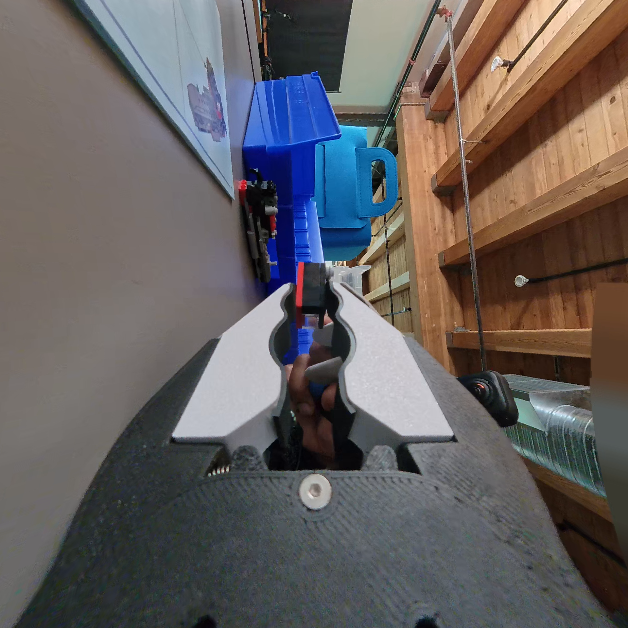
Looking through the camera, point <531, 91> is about 2477 millimeters away.
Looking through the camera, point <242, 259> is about 242 millimeters away.
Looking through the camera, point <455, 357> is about 3946 millimeters away.
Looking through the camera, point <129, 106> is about 77 millimeters away.
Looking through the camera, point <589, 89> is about 2221 millimeters away.
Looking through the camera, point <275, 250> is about 370 millimeters away.
